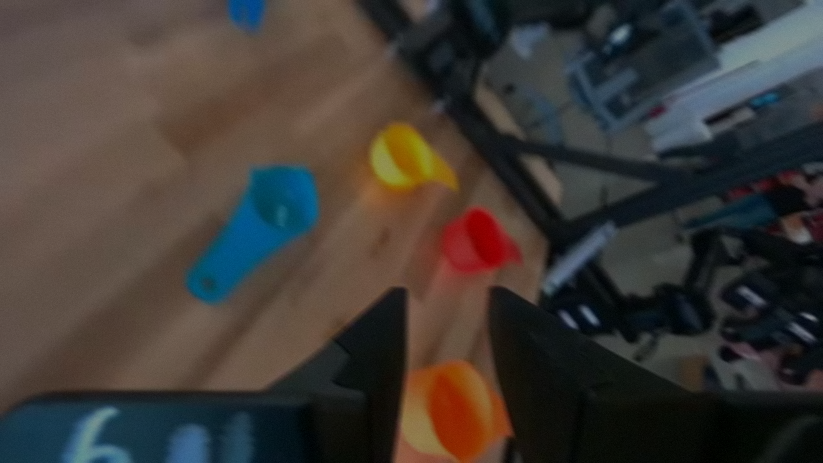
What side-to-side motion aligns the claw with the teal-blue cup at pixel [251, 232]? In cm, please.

left: 14.1 cm

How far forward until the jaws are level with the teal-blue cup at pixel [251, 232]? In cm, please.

21.7 cm

